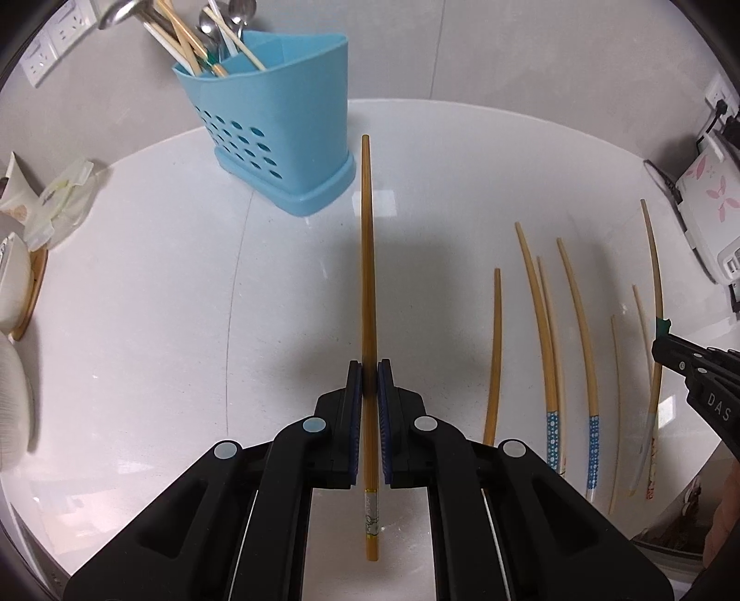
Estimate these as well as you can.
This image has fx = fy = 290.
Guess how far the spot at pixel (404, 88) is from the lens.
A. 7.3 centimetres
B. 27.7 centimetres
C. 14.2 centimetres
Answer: B
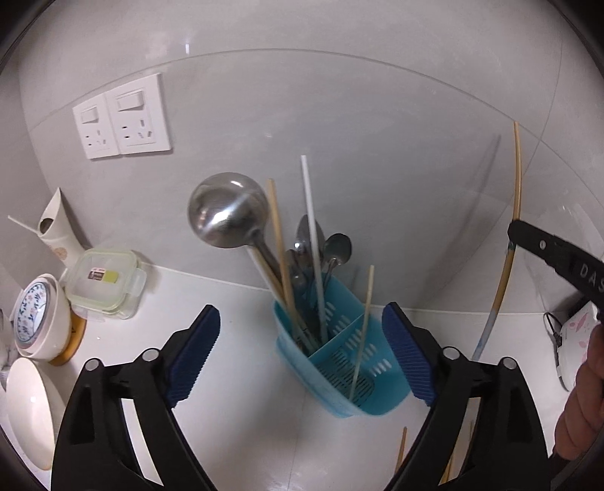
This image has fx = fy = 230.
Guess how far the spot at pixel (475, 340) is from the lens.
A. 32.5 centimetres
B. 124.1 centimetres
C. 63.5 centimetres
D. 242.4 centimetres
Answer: A
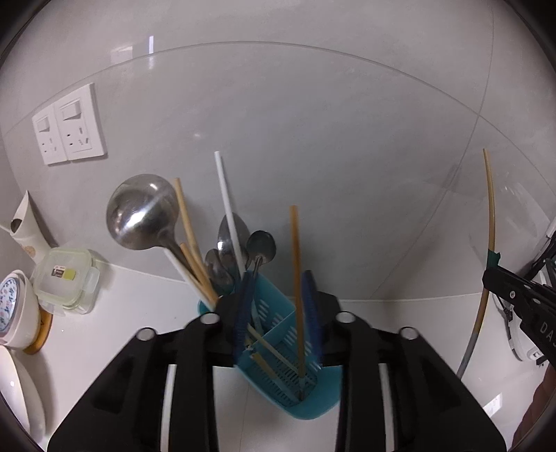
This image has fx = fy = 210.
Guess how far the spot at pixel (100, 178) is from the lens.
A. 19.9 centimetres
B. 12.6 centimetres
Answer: A
